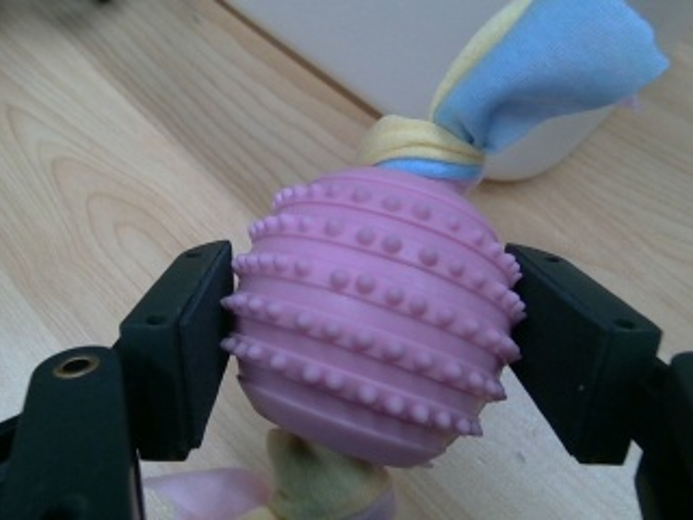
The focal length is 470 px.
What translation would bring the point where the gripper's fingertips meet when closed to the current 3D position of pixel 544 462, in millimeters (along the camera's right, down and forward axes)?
(63, 62, 49)

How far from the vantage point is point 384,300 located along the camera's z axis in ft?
0.23

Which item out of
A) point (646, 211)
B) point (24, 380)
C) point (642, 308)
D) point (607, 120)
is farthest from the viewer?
point (607, 120)

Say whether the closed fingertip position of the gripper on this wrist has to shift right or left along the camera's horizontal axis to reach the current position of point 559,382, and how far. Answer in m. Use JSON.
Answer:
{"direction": "right", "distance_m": 0.031}

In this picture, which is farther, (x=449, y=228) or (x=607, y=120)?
(x=607, y=120)

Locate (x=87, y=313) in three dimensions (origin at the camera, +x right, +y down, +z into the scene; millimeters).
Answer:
(-102, 21, 181)

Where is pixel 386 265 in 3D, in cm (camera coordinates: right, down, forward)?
(0.6, 0.1, 7.3)

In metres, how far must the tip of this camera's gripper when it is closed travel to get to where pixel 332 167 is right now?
0.11

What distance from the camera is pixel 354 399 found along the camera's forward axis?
0.07 meters

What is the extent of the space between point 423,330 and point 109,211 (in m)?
0.18

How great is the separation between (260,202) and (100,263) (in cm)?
7.1

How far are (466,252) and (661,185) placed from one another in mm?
189

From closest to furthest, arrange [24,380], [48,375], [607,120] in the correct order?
[48,375] → [24,380] → [607,120]

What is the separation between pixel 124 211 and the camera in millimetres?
202

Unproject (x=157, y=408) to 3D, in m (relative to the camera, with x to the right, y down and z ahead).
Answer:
(-0.029, 0.022, 0.070)

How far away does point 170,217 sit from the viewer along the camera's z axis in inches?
7.92

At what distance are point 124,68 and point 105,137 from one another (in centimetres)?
4.7

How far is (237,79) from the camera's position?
240mm

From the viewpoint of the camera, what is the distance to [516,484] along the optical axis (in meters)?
0.16

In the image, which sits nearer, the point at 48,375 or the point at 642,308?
the point at 48,375

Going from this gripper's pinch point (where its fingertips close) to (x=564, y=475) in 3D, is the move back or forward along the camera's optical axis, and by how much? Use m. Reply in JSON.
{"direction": "forward", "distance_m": 0.047}

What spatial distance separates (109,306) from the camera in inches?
7.18

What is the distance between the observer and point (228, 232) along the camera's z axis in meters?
0.20

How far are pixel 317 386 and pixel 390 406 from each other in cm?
1.1

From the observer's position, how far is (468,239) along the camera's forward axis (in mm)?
77

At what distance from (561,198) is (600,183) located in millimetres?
21

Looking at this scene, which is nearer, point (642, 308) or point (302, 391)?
point (302, 391)
